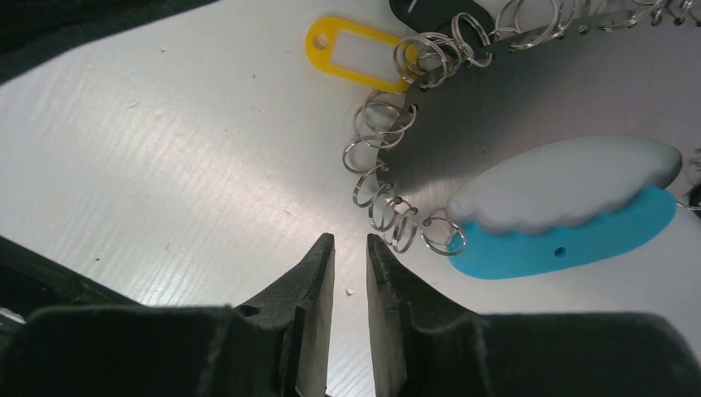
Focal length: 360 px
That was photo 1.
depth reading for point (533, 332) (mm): 33
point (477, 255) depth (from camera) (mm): 183
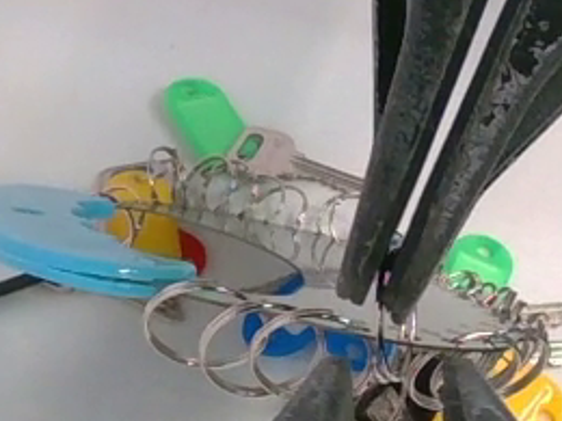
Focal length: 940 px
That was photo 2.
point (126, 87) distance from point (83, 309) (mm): 103
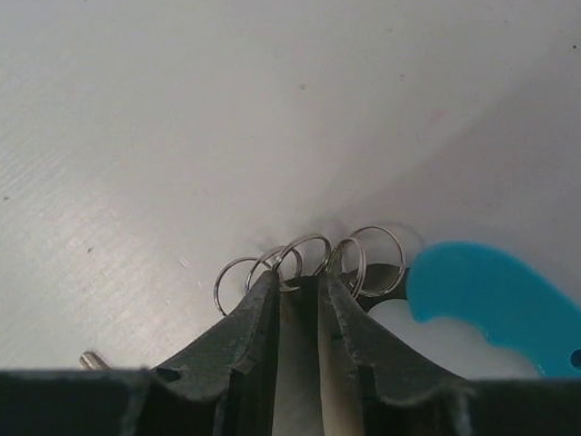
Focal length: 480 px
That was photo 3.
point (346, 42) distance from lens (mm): 160
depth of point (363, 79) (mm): 159
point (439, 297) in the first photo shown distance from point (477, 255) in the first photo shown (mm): 106
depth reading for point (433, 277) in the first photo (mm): 192
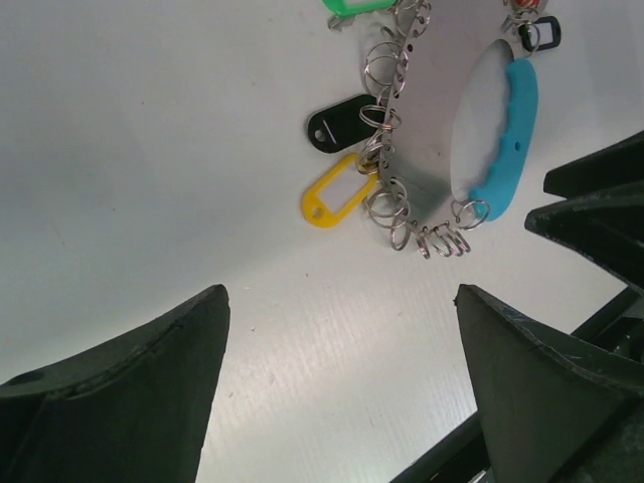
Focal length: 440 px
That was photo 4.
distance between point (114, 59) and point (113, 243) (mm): 74
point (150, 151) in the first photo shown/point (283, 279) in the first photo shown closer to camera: point (283, 279) in the first photo shown
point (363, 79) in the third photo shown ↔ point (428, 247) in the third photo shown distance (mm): 60
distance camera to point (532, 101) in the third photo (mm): 152
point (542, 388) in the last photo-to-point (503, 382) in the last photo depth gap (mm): 21
